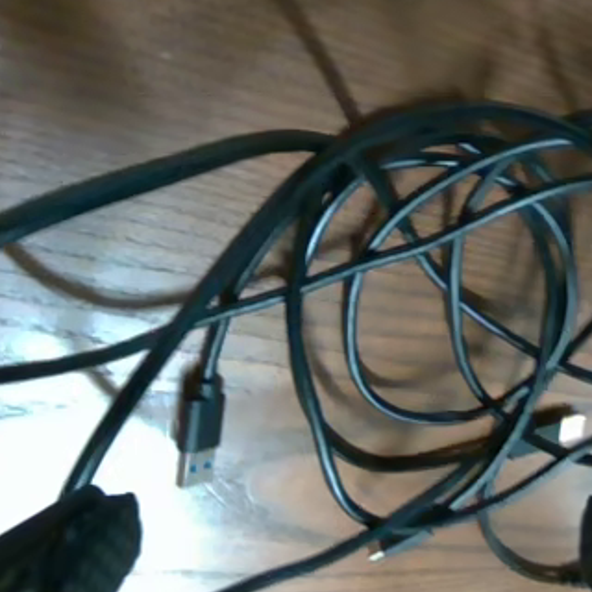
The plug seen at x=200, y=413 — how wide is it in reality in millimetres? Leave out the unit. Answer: 15
